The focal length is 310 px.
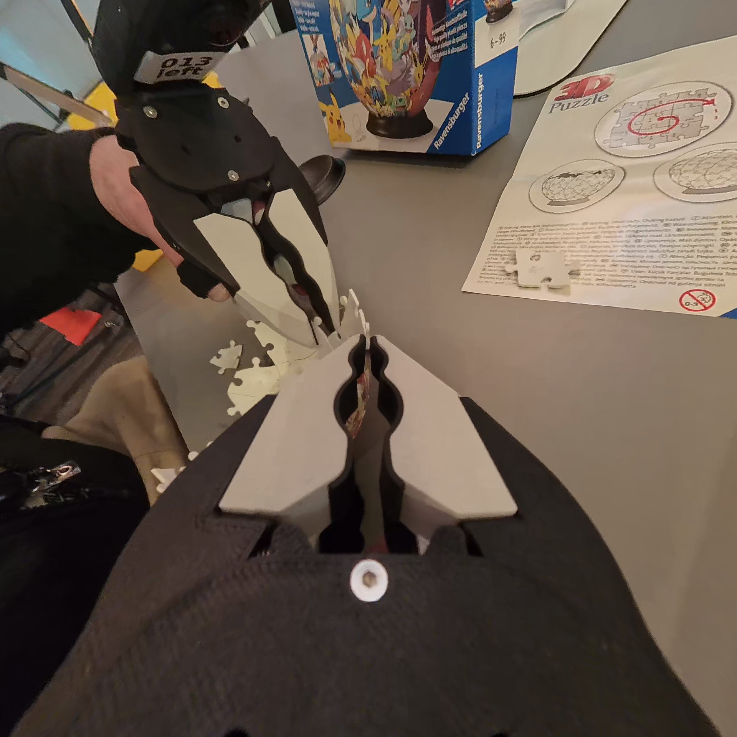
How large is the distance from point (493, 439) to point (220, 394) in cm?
25.2

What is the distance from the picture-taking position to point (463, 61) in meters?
0.203

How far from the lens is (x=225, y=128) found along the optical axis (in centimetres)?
17.3

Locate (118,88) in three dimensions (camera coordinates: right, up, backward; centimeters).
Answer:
(-12.3, 13.8, -15.2)

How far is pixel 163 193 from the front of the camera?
0.156 metres

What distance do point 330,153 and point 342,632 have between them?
17.97 inches

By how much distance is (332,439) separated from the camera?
0.263 feet

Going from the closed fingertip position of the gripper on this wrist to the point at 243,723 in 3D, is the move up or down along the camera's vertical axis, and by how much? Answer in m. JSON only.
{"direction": "down", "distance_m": 0.057}

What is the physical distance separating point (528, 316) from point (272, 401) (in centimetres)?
15.3

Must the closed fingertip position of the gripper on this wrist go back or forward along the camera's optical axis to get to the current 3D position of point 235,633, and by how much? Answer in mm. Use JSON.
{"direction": "back", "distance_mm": 109}

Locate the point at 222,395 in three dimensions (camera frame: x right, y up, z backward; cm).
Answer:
(-12.7, -2.4, -27.0)

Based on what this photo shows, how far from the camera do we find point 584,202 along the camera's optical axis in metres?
0.191

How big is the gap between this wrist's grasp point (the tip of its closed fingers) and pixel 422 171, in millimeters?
214

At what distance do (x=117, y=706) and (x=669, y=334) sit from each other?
0.208 meters

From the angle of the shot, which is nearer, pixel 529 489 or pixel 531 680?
pixel 531 680

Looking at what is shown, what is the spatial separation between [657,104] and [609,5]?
0.146m

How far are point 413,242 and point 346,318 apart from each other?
10.9 cm

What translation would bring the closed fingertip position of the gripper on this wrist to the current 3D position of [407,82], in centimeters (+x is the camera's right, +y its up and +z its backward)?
(3.0, 20.8, -8.8)

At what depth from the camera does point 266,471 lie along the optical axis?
0.072 metres

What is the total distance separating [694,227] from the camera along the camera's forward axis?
157 millimetres

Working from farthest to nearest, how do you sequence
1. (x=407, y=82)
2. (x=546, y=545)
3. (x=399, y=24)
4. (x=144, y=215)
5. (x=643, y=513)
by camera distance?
(x=407, y=82), (x=399, y=24), (x=144, y=215), (x=643, y=513), (x=546, y=545)

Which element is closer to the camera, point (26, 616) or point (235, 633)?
point (235, 633)

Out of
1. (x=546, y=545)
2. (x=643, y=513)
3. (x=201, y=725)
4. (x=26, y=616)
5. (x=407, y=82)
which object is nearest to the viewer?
(x=201, y=725)

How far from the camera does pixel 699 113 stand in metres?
0.183

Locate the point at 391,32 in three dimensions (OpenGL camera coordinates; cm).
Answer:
(1.7, 24.5, -22.5)

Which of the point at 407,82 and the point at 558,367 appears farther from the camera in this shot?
the point at 407,82

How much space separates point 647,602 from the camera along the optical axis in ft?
0.365
